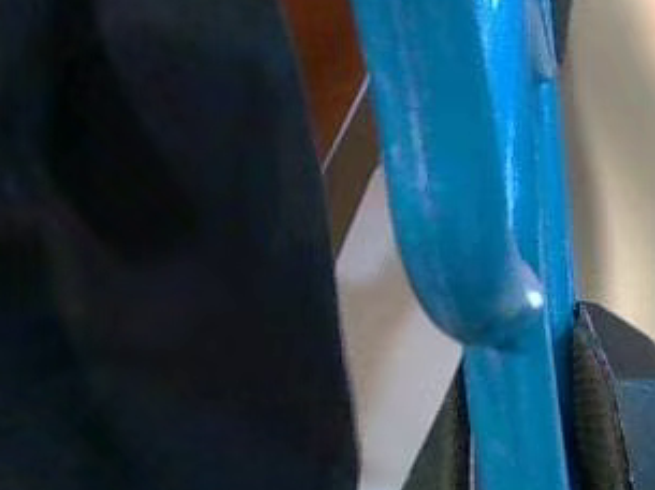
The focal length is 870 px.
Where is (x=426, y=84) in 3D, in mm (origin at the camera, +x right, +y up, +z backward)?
(6, 10, -56)

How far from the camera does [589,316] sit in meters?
0.090

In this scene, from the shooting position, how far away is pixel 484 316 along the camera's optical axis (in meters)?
0.059

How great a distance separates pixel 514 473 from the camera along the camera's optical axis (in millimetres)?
65

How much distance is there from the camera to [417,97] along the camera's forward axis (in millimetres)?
56

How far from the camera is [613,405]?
0.075m

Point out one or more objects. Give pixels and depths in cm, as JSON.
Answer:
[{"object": "blue bar", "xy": [512, 338], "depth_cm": 6.2}]

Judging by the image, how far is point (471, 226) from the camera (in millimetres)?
56

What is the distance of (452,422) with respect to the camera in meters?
0.081

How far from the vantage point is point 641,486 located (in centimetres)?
6.7
